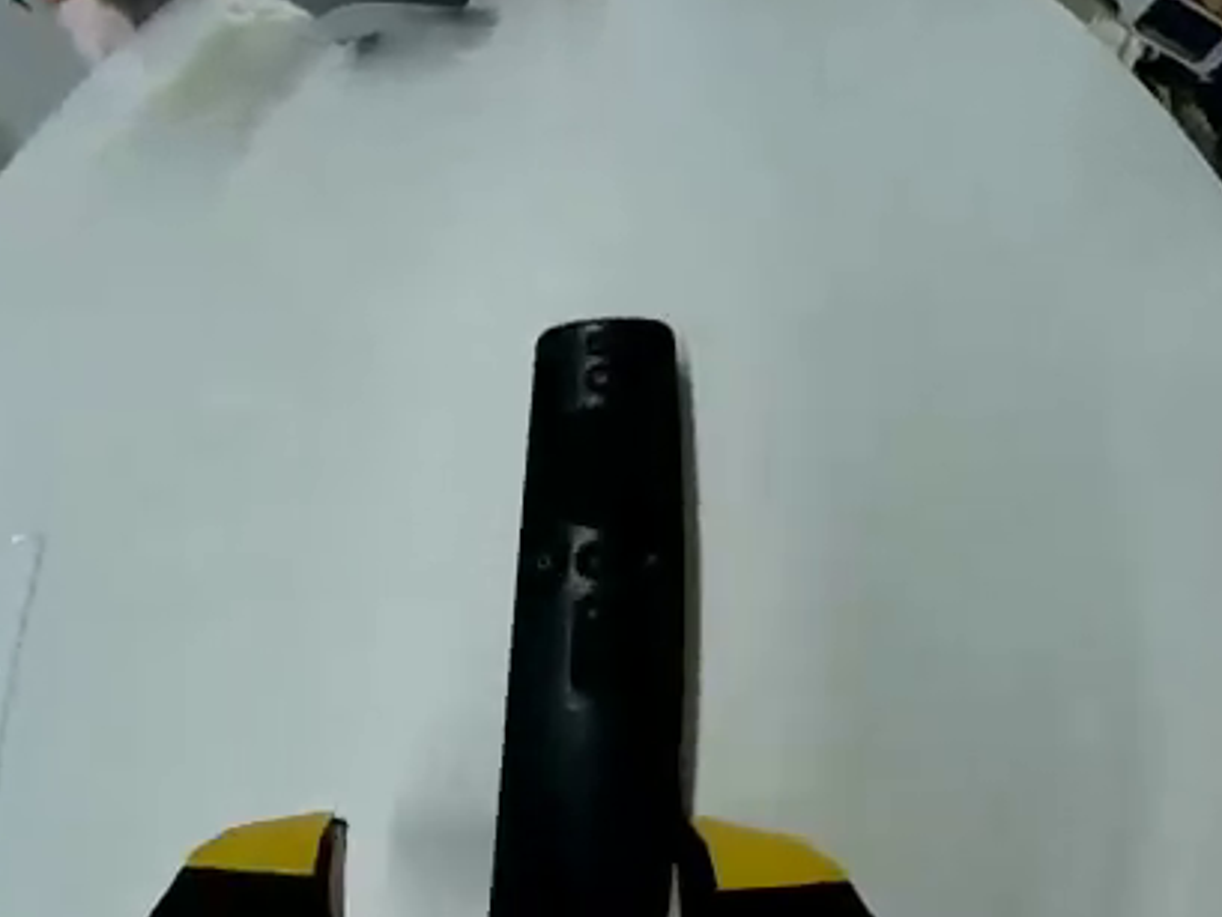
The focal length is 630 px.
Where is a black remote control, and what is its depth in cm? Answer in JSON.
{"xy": [593, 712], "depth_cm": 12.8}
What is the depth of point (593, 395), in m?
0.156
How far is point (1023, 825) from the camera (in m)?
0.103
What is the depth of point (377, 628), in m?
0.164
